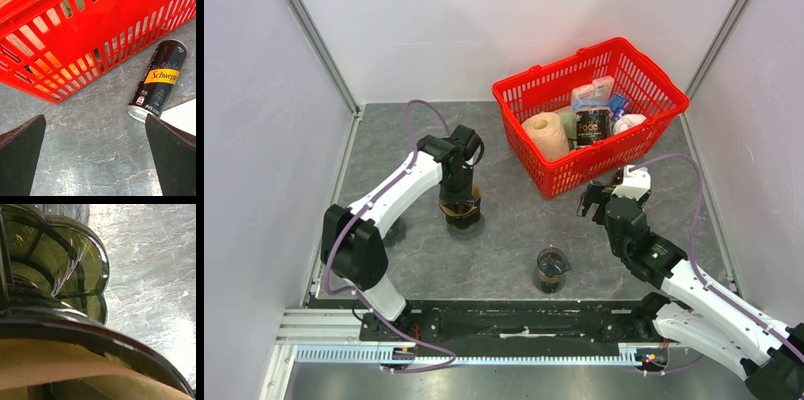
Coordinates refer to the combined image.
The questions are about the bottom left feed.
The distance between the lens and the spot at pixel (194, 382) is 387 mm.
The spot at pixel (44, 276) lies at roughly 137 mm from the camera.
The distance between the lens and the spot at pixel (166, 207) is 256 mm.
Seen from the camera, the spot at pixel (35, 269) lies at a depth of 135 mm.
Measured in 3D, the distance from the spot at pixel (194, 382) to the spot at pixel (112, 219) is 208 mm.
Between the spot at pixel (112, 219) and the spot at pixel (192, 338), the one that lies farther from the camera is the spot at pixel (192, 338).
